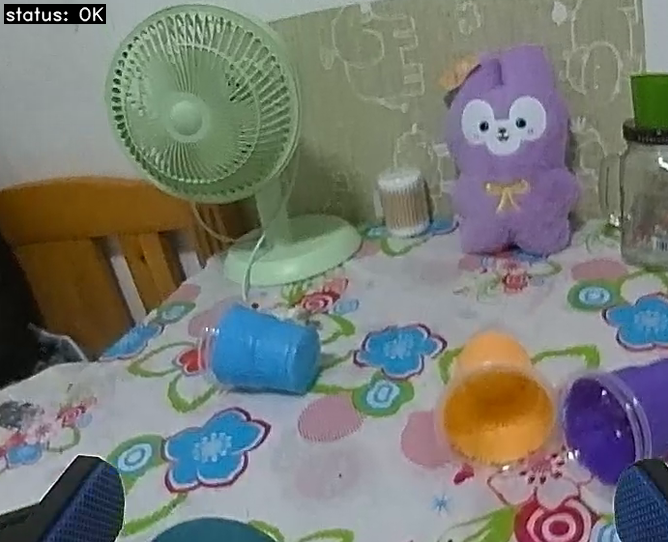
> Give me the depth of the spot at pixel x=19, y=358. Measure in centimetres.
103.5 cm
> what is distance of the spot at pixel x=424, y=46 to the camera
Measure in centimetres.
66.2 cm
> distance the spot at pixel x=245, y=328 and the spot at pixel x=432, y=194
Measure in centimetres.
36.8 cm
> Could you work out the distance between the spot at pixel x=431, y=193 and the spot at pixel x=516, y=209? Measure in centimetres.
16.9 cm
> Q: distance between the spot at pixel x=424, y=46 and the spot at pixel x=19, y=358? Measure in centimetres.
91.6 cm
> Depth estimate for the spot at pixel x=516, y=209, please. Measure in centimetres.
59.0 cm
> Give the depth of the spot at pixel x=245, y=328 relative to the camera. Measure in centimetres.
46.7 cm
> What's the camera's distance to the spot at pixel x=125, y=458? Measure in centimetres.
44.1 cm
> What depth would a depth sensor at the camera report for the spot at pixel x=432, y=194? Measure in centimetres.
74.5 cm
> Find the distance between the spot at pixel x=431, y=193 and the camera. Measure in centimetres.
74.3 cm
